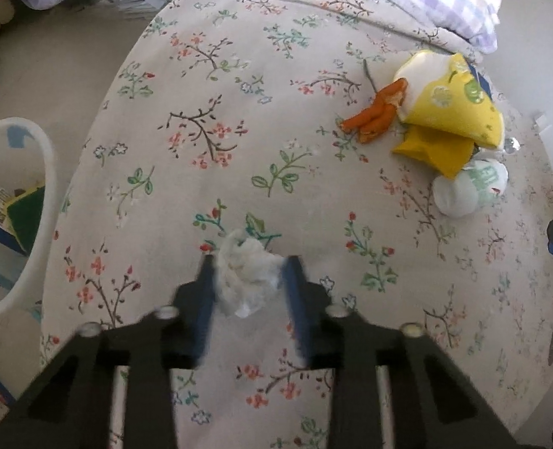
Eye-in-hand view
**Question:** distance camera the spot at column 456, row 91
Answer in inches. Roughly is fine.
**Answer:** It's 5 inches away.

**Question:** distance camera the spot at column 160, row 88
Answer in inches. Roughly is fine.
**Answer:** It's 6 inches away.

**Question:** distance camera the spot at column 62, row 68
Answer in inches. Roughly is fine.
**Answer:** It's 18 inches away.

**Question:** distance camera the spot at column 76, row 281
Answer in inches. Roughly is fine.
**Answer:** It's 5 inches away.

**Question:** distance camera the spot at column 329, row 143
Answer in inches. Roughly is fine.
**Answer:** It's 7 inches away.

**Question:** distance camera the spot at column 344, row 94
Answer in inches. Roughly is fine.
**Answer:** It's 7 inches away.

